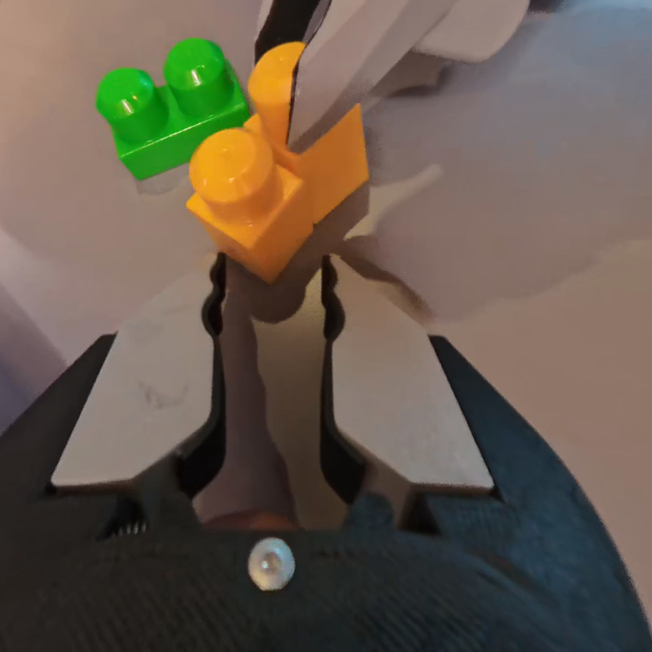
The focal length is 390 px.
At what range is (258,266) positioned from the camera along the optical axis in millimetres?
142

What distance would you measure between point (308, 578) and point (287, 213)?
0.355 ft

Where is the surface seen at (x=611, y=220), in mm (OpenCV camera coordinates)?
(107, -42, 161)

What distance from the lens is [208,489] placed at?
0.146 m

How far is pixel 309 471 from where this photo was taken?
0.146 meters

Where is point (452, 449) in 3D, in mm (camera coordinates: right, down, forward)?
(21, 21, 74)

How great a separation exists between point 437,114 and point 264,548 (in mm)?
184

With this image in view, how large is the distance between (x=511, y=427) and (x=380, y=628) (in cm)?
4.4

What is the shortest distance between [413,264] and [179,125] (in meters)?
0.119

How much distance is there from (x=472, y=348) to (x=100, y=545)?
0.133 metres

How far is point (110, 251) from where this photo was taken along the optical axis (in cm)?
17.0

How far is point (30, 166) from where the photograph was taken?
0.183 m

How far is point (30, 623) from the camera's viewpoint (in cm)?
4.4

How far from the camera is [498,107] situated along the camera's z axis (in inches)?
6.87

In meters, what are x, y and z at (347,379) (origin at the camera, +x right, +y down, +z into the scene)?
(0.004, 0.011, 0.085)

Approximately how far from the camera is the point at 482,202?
0.165 meters

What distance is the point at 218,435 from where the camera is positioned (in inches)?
2.98

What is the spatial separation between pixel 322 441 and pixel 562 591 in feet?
0.132
